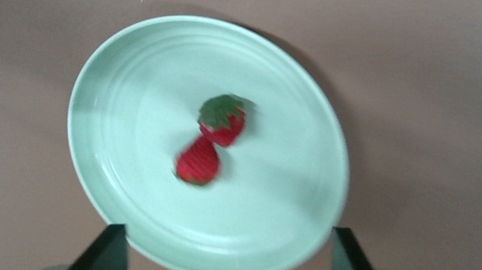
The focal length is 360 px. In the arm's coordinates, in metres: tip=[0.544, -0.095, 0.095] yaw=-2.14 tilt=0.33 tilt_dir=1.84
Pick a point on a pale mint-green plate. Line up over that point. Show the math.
Pale mint-green plate: pixel (253, 225)
Going straight down, the gripper lands at: (268, 156)
Offset right in the picture ≈ -0.013 m
Offset up in the picture ≈ -0.059 m
Picture right, in the arm's axes = (cos(yaw), sin(yaw)) = (cos(-2.14), sin(-2.14)) = (-0.539, -0.842)
Picture up, in the arm's axes = (-sin(yaw), cos(yaw)) = (0.842, -0.539)
Move = offset right * picture right + offset up * picture up = -0.013 * (-0.539, -0.842) + (-0.059) * (0.842, -0.539) = (-0.043, 0.043) m
New position = tip + move = (0.544, -0.095) + (-0.043, 0.043) = (0.501, -0.052) m
Length of the move = sqrt((-0.043)^2 + 0.043^2) = 0.061 m
Lined up before the move (within 0.02 m)? 0.061 >= 0.02, so no
